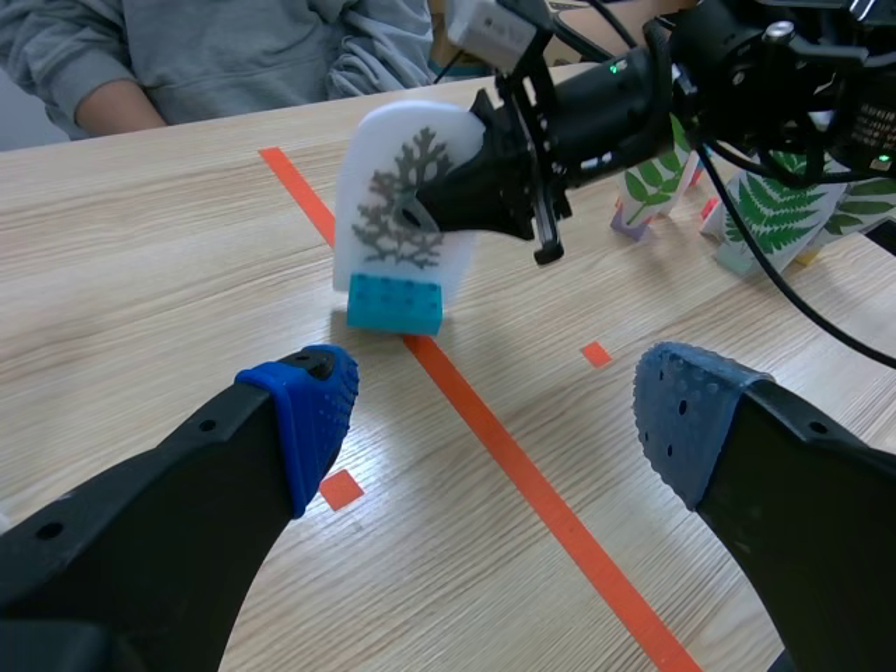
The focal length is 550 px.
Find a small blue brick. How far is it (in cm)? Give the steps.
Location: (384, 304)
Edges: (349, 299), (441, 311)
Span in pixels = √((441 − 349)² + (311 − 299)²) = 93 px
Actual span ≈ 6.1 cm
Distance = focal length × actual span ÷ span in pixels = 550 × 6.1 ÷ 93 = 36.1 cm
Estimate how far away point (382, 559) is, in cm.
29.8
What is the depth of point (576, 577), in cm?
31.1
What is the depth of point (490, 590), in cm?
29.7
